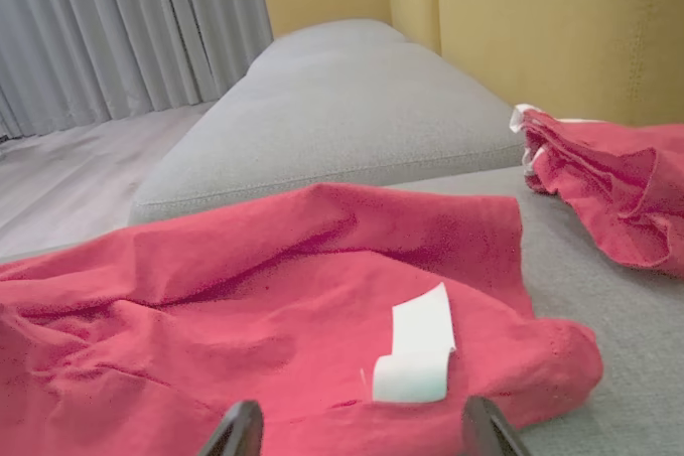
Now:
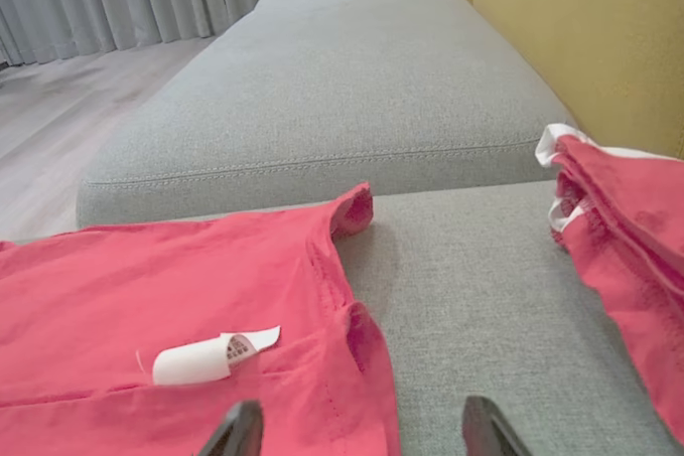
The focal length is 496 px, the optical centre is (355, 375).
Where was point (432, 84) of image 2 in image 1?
[420, 112]
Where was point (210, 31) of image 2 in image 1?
[198, 99]
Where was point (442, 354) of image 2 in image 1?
hidden
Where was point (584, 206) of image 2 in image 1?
[545, 147]
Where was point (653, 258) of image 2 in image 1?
[588, 161]
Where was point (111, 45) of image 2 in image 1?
[106, 116]
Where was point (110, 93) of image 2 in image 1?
[111, 156]
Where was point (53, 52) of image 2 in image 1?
[51, 125]
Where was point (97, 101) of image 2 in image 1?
[99, 163]
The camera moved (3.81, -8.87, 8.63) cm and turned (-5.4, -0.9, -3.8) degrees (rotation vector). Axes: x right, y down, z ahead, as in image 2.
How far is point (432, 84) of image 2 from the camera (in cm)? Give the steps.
Same point in image 1: (420, 112)
Lens distortion: small
With the camera's turn undone = (420, 112) rotated by (5.4, 0.9, 3.8) degrees = (452, 54)
Disparity in y = 54 - 84 = -30 px
Pixels from centre = 54 - 375 = -321 px
Depth = (focal length × move down - pixels from centre × move ahead) / disparity = (496 × (-8.87) - (-321) × 8.63) / (-30) = (-4399.52 - (-2770.23)) / (-30) = -1629.29 / (-30) = 54.3 cm
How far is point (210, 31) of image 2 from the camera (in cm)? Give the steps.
Same point in image 1: (198, 99)
Lens distortion: small
With the camera's turn undone = (198, 99) rotated by (5.4, 0.9, 3.8) degrees = (218, 25)
Disparity in x = 218 - 210 = 8 px, too small to triangulate
Depth by eye ≈ 309.7 cm
